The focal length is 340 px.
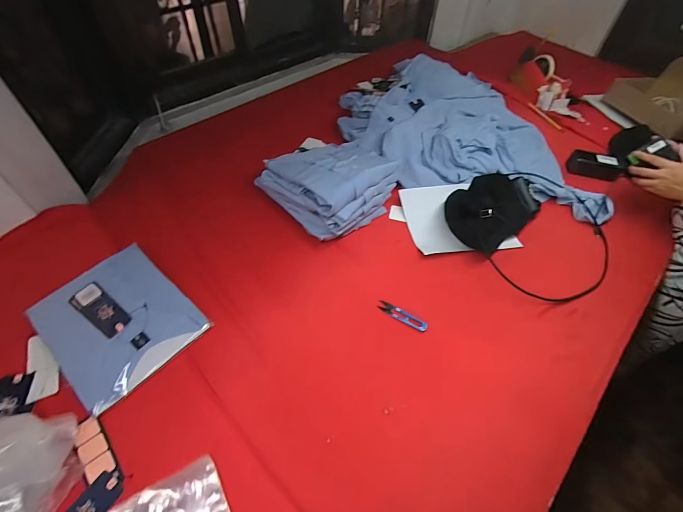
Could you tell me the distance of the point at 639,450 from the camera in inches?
52.94

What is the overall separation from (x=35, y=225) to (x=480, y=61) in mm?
1542

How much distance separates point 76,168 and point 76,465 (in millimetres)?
776

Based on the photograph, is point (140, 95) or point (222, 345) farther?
point (140, 95)

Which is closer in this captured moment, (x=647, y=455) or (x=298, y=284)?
(x=298, y=284)

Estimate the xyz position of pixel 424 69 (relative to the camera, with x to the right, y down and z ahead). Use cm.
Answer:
(27.7, -62.0, 112.4)

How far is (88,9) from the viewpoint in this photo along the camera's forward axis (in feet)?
3.29

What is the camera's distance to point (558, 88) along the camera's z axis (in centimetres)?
114.2

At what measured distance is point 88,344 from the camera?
0.58m

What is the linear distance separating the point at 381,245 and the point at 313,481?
0.47 m

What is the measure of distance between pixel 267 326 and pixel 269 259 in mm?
156

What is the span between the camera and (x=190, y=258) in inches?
27.90

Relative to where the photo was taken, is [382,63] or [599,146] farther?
[382,63]

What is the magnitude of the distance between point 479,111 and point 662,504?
1480mm

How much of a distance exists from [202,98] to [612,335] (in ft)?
4.83

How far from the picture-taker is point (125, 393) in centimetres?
54.4

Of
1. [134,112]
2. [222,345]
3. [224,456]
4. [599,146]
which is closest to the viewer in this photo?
[224,456]

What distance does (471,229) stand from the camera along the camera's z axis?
0.75m

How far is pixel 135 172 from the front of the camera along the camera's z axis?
37.52 inches

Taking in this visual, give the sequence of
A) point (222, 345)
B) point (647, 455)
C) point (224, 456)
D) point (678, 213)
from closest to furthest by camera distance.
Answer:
1. point (224, 456)
2. point (222, 345)
3. point (678, 213)
4. point (647, 455)

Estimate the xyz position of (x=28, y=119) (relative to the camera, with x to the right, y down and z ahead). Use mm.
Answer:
(-684, -298, 738)

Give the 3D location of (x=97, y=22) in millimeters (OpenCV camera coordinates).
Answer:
(-739, -707, 1026)

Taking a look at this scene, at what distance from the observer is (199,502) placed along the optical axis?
47.7 cm
